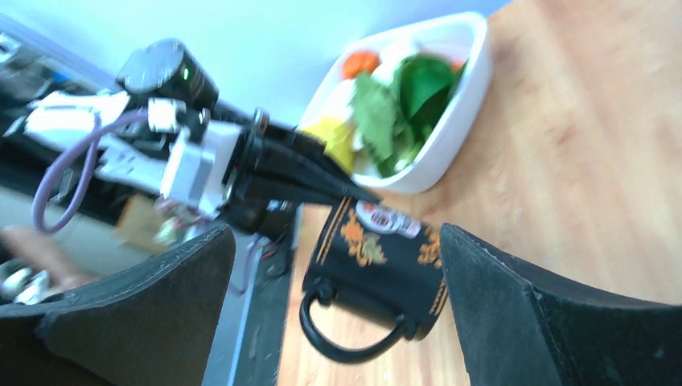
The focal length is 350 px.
Compared with pixel column 336, row 70, is pixel column 583, row 203 closer to the camera? Answer yes or no.
Answer:
Yes.
How much distance lies between pixel column 421, row 239 and pixel column 139, row 369, point to point, in millimetres? Just the number.
Answer:
238
Which of pixel column 139, row 369 and pixel column 513, row 203 is the camera farther from?
Answer:
pixel column 513, row 203
ok so pixel column 108, row 371 and pixel column 499, row 83, which one is further away from the camera in this shot
Answer:
pixel column 499, row 83
If I'm looking through this camera, how far away is pixel column 421, row 239, in millimetres? Just the number.
Answer:
288
Can you estimate how far pixel column 583, row 203 is from pixel column 499, row 83, in millimetres? Just the number.
Answer:
219
Any idea how far pixel column 108, row 371 is from pixel column 513, row 203, in millimetres? Just the number.
Answer:
402
